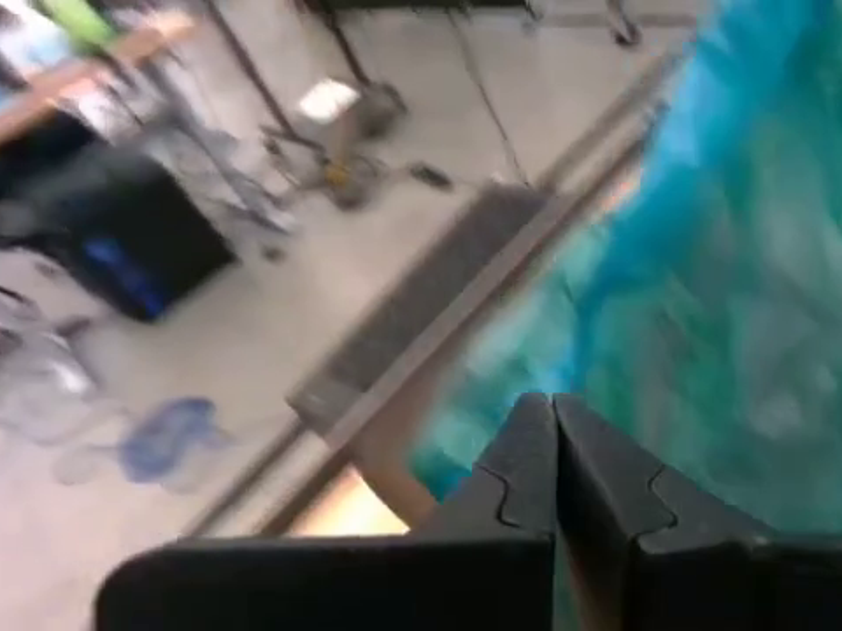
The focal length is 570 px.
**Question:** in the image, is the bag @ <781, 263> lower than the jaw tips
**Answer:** no

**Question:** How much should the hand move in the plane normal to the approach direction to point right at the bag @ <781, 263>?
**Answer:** right: 5.6 centimetres, up: 2.2 centimetres

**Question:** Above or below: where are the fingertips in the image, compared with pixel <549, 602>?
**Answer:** above

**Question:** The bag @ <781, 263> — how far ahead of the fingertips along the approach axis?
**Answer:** 3.6 centimetres

